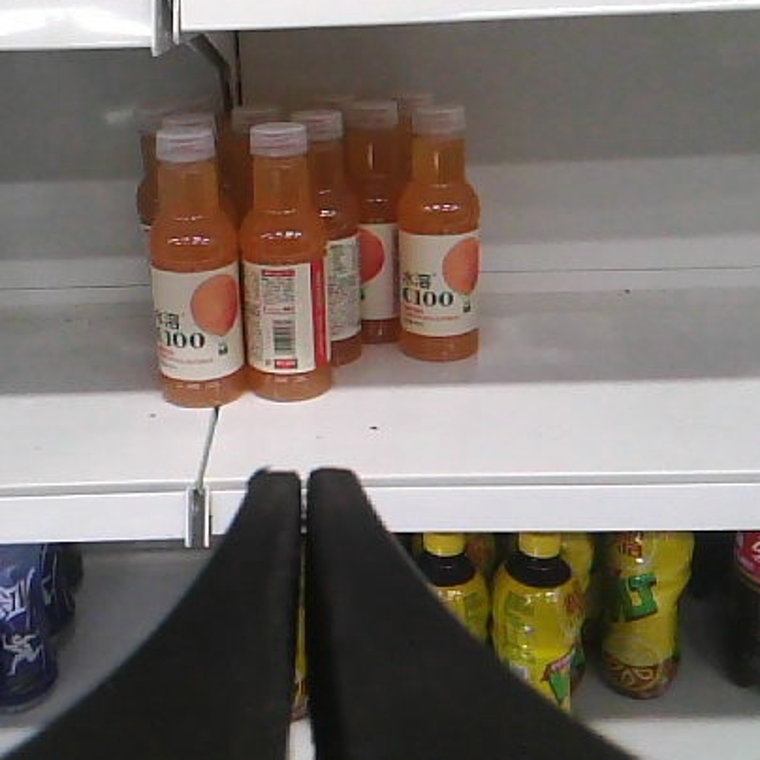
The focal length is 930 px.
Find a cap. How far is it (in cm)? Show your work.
Position in the image: (433, 119)
Edge pixels: (412, 120), (465, 120)
Size in pixels = 465 − 412 = 53 px
Actual size ≈ 3.9 cm
Distance = focal length × actual size / size in pixels = 930 × 3.9 / 53 = 68.4 cm
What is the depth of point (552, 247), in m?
0.871
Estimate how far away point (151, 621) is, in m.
0.913
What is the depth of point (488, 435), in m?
0.620
